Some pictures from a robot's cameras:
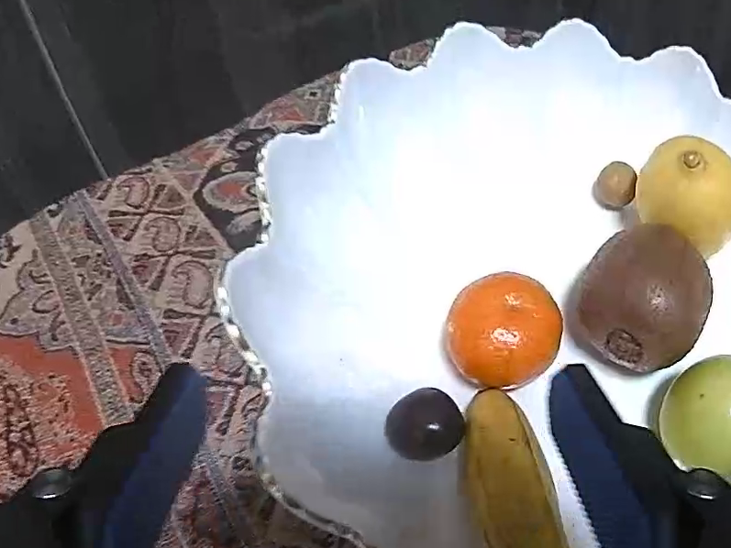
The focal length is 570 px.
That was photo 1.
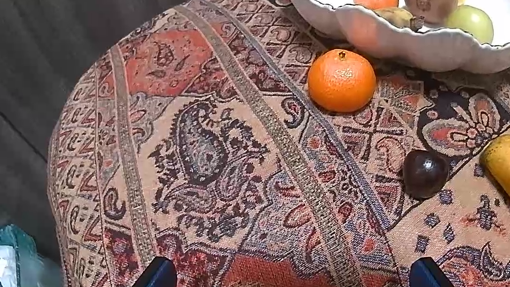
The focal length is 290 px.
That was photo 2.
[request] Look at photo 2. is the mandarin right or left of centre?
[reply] Right.
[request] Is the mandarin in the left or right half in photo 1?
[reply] Right.
